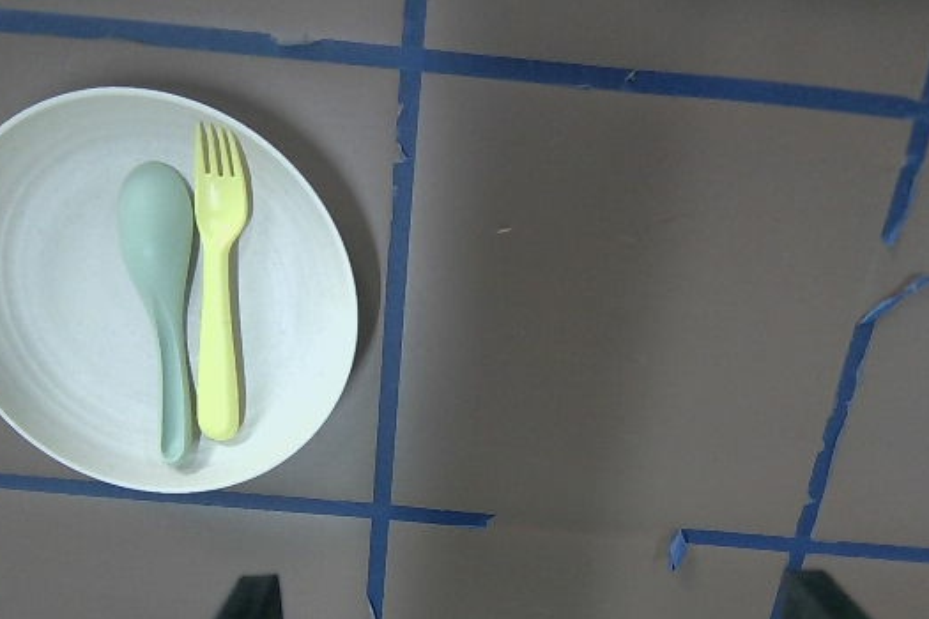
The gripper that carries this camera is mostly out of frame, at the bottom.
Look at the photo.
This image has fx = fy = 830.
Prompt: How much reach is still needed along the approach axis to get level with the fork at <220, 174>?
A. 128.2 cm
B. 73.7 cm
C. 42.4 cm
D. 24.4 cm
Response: D

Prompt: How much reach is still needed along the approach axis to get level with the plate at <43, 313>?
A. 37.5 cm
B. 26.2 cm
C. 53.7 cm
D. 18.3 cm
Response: B

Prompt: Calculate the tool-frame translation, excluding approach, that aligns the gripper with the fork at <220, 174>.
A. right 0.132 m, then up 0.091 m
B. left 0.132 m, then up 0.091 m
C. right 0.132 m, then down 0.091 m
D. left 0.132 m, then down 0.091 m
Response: B

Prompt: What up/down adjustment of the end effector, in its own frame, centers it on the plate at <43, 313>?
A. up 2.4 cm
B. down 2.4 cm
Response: A

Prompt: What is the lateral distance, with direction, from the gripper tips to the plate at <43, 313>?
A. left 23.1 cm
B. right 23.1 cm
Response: A

